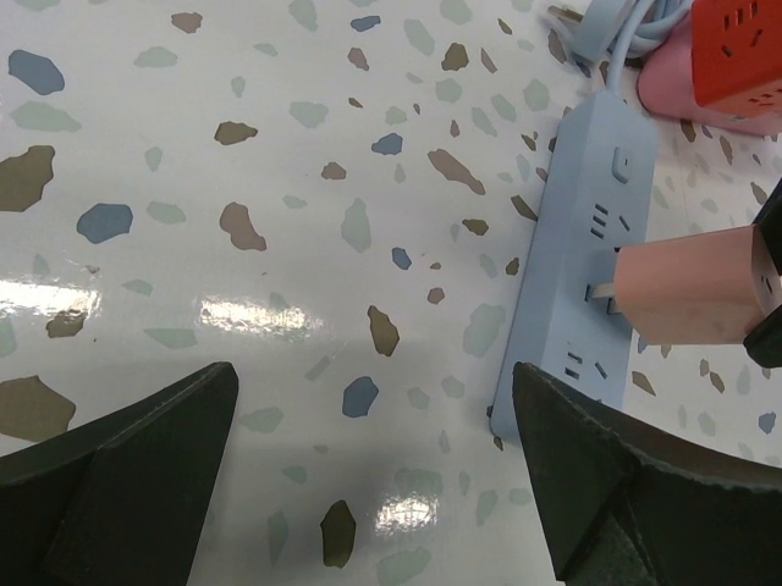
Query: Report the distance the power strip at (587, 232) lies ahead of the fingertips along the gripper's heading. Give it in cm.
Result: 7.3 centimeters
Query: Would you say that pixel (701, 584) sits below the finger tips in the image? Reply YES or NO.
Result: YES
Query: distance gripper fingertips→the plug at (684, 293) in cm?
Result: 10.5 centimeters
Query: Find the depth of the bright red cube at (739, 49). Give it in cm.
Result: 23.2 centimeters
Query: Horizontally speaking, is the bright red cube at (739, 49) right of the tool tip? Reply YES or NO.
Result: YES
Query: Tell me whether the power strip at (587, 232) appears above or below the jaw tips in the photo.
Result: above
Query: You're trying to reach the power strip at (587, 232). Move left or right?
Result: right
